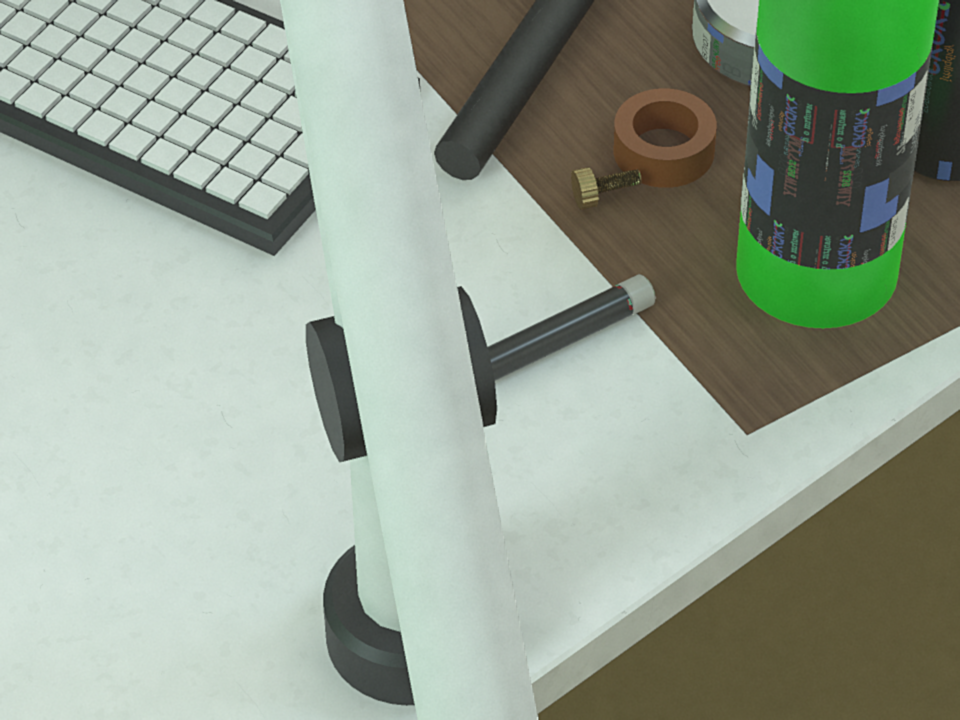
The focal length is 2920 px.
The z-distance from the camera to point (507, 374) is 1.33 meters.
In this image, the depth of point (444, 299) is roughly 1.02 meters.
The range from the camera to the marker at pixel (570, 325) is 1.34 meters.
